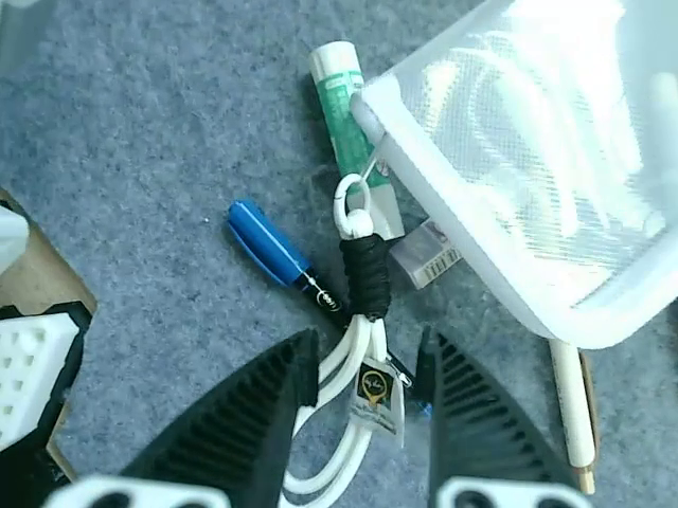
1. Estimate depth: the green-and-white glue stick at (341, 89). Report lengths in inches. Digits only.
7.4
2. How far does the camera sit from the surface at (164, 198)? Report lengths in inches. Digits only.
8.1
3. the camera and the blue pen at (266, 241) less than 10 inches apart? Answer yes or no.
Yes
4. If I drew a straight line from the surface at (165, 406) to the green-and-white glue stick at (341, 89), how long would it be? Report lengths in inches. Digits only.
6.0
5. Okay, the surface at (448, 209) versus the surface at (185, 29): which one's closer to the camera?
surface at (448, 209)
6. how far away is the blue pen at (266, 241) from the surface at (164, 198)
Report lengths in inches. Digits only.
2.0
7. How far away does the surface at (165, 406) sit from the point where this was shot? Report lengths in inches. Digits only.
8.1
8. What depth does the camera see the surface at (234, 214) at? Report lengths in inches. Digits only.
7.7
